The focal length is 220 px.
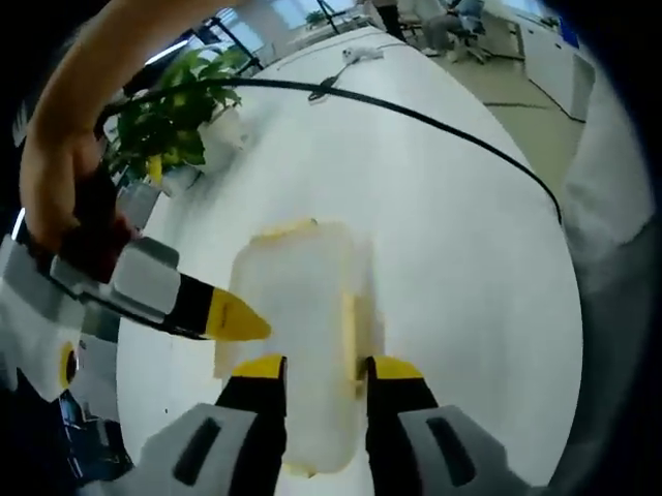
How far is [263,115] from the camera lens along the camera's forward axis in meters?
0.53

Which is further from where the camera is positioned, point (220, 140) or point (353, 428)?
point (220, 140)

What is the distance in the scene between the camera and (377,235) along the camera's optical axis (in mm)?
213

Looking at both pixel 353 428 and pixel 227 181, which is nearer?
pixel 353 428

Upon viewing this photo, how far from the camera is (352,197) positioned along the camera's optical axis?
0.25 meters

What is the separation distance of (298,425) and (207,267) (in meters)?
0.28

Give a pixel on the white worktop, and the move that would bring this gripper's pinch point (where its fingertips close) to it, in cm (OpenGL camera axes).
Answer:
(455, 258), offset (11.4, 4.8, -4.4)

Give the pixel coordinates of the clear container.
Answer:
(300, 341)

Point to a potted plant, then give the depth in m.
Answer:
(171, 119), 0.288 m

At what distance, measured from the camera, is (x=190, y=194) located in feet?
1.75

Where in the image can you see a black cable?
(434, 123)

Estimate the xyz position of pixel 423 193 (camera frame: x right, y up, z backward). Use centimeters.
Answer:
(9.9, 6.5, -20.7)

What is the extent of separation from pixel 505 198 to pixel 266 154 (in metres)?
0.41

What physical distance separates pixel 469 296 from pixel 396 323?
0.219 ft

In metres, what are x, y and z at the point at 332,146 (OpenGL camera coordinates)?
(0.006, 0.169, -0.306)

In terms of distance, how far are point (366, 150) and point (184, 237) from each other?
43.5 centimetres

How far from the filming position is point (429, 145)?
226 millimetres

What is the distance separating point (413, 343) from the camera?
0.521 ft

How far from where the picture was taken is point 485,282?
14.8cm

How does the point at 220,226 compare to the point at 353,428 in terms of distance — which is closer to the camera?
the point at 353,428

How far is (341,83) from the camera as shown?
1.349 ft
